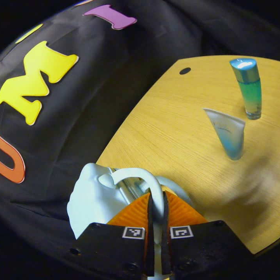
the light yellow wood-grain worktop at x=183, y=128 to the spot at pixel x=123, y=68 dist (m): 0.389
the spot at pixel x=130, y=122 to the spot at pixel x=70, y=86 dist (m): 0.306
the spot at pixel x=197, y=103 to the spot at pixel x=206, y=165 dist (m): 0.195
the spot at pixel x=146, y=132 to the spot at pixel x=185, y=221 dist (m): 0.335
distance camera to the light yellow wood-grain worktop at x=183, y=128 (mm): 298
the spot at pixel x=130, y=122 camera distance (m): 0.501
